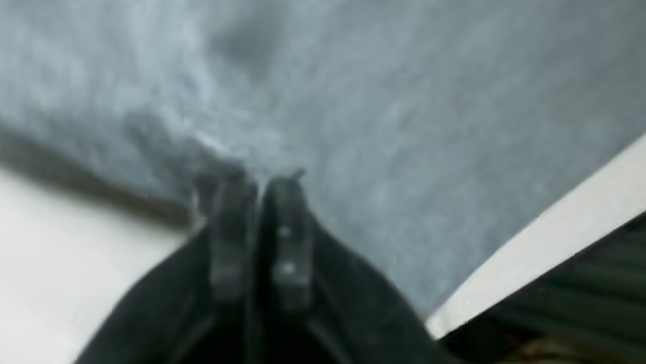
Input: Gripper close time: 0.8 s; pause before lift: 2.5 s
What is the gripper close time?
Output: 0.8 s
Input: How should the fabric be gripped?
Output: Pinch a fold or edge gently between the fingers and lift slowly so it doesn't slip or snag.
Input: Please tell me the depth of the point at pixel <321, 5> as seen from the camera. Measure in inches. Reply in plain English.
Output: The distance from the camera to the point at pixel <321, 5> is 6.8 inches.
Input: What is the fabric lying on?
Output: The fabric is lying on a white, table-like surface.
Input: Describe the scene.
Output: A blurry close-up shows a grey cloth spread over a white surface. Black gripper fingers reach in from the bottom, close to a wrinkled part of the cloth. A dark greenish area is visible in the lower right corner.
